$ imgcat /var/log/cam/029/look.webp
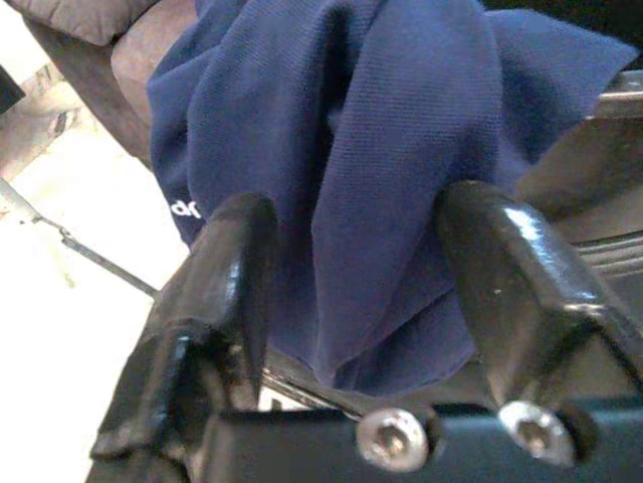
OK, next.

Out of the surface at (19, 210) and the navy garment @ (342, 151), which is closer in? the navy garment @ (342, 151)
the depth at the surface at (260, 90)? around 10.1 cm
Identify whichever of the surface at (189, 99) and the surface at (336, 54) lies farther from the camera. the surface at (189, 99)
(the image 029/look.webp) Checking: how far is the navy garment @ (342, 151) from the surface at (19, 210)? around 66.3 cm
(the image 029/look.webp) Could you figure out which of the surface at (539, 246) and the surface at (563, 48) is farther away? the surface at (563, 48)
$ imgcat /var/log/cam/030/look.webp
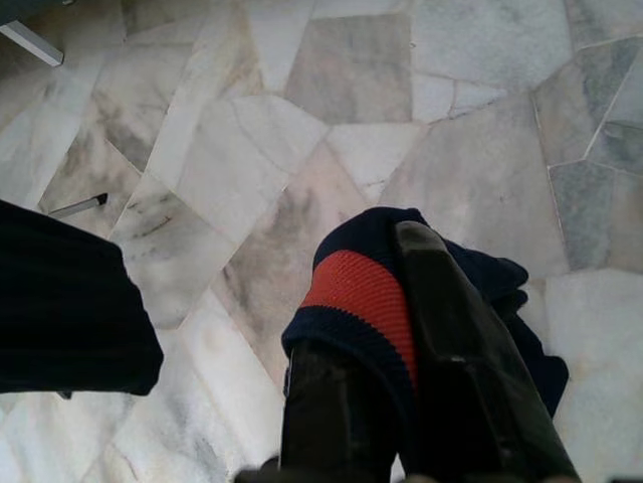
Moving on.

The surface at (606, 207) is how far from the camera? around 61.6 cm
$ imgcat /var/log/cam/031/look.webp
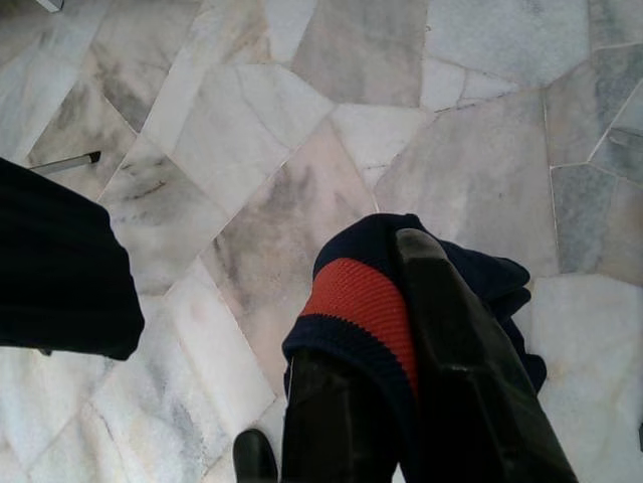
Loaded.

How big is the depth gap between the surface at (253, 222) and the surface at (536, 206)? around 16.0 cm
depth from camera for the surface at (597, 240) around 61.1 cm
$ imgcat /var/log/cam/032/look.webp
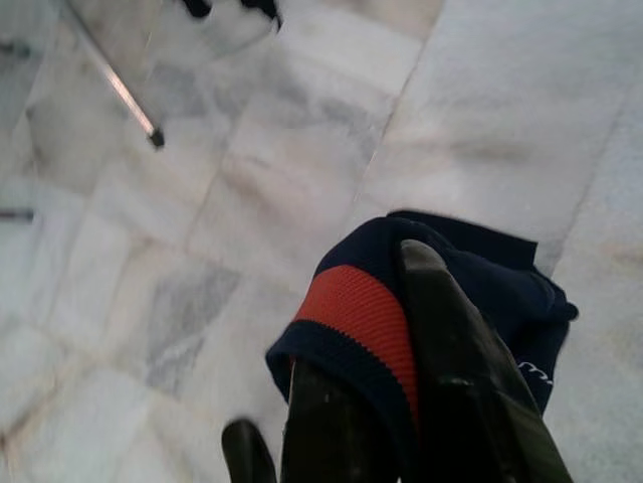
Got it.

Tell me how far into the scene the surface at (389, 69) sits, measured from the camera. around 75.0 cm
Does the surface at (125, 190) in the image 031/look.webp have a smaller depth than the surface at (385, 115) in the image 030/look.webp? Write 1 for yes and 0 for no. 0
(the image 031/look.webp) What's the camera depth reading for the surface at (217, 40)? around 95.8 cm
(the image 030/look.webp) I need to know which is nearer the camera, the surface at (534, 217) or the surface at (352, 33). the surface at (534, 217)
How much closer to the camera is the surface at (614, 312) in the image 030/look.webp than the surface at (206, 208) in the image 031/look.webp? 27.8 cm
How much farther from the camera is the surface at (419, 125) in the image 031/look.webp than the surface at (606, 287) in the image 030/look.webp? 15.5 cm
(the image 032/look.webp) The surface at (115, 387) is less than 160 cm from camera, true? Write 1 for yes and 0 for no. 1
